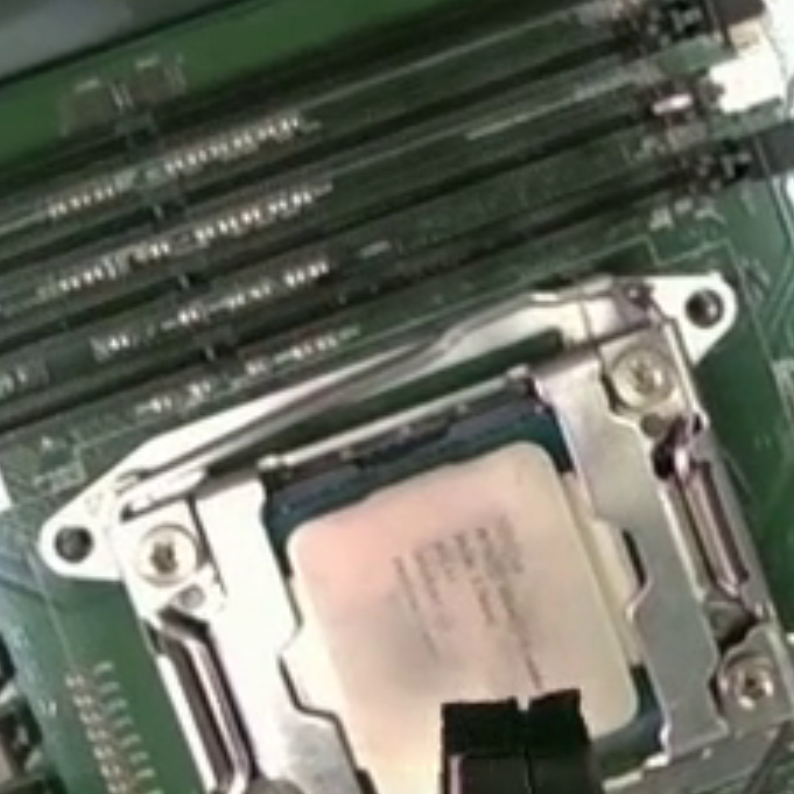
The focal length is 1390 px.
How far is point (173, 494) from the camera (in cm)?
19.1
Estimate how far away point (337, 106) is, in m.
0.19
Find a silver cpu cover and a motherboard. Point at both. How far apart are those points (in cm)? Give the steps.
Silver cpu cover: at (508, 533), depth ≈ 18.9 cm
Motherboard: at (767, 295), depth ≈ 19.9 cm
Offset in the image plane ≈ 4.9 cm
Depth offset = 19.9 − 18.9 = 1.0 cm
Distance = √(offset in the image plane² + depth offset²) = √(4.9² + 1.0²) = 5.0 cm
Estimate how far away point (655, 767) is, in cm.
19.5
